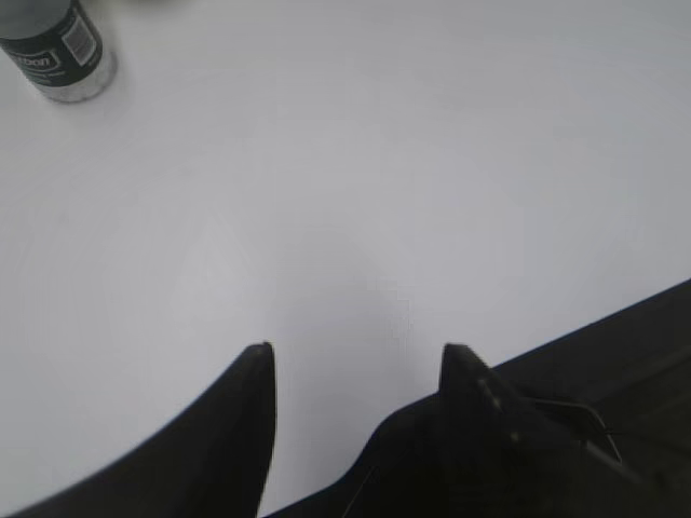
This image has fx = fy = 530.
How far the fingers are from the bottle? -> 12.4 in
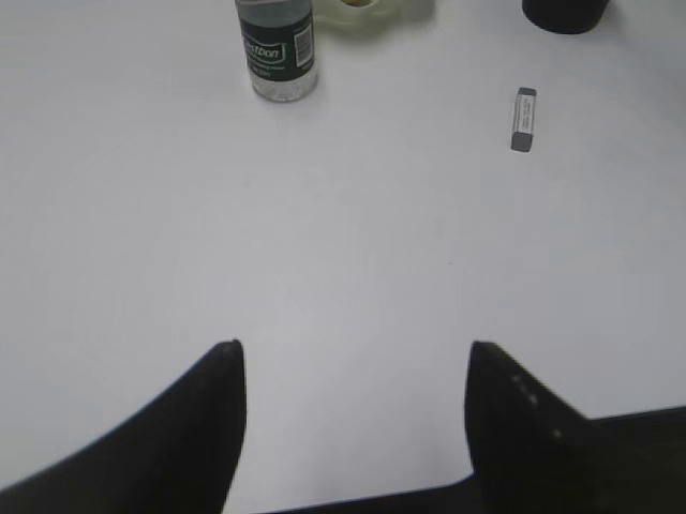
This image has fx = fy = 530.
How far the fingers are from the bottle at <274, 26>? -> 13.5 in
